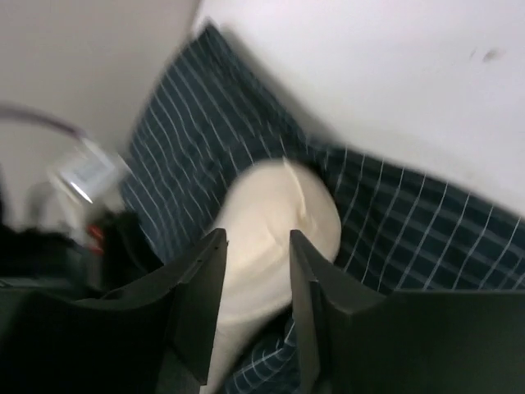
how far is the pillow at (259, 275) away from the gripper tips about 10.7 cm
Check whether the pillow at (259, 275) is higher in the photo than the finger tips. no
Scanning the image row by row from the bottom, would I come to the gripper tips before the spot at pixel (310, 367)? no
